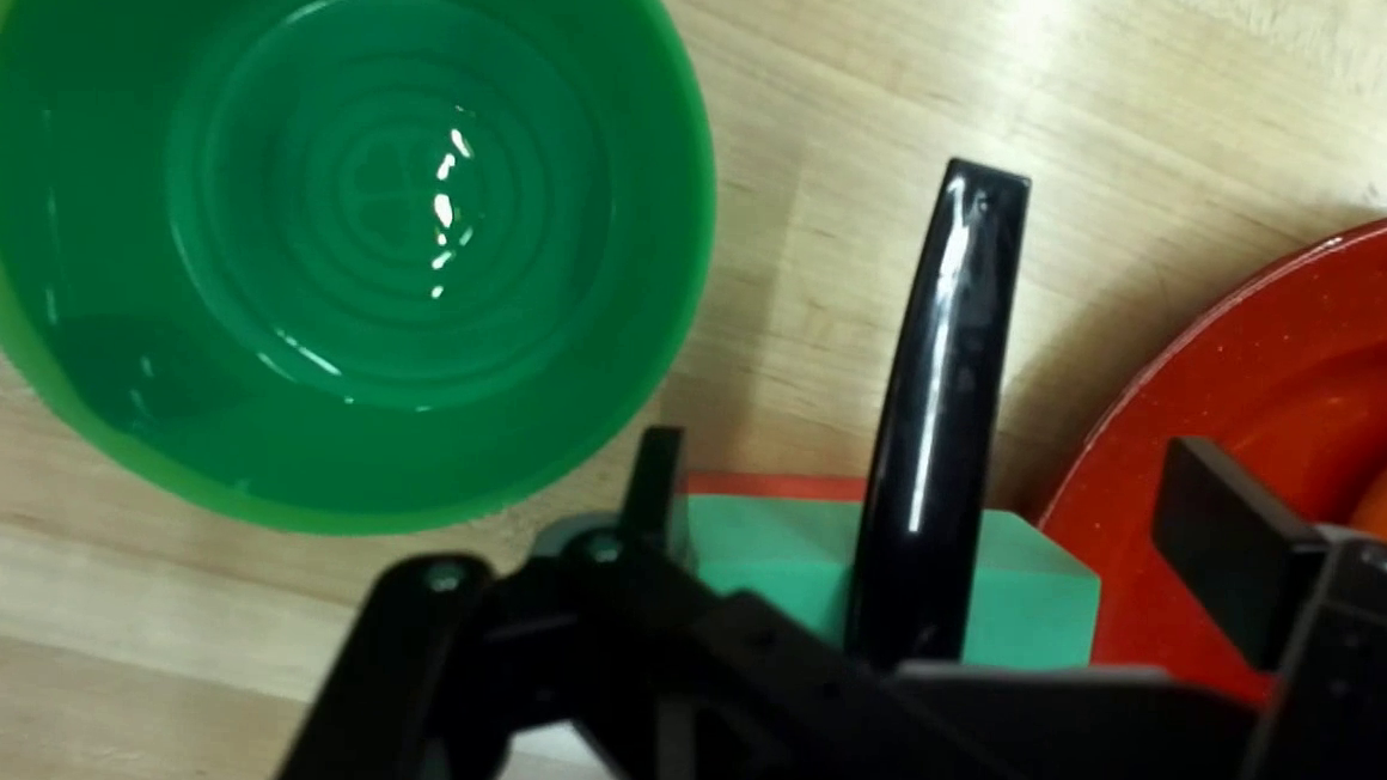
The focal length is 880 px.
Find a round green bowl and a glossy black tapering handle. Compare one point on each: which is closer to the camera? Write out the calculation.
Round green bowl: pixel (359, 238), depth ≈ 18.8 cm
Glossy black tapering handle: pixel (939, 391), depth ≈ 14.9 cm
Compare the depths: 14.9 < 18.8
Closer: glossy black tapering handle
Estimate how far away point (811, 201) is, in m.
0.217
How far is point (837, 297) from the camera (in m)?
0.223
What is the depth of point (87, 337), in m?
0.158
